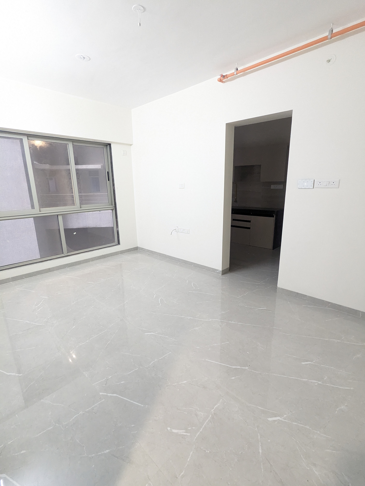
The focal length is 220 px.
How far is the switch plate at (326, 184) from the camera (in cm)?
230.3
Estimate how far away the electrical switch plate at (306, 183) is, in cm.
243.3
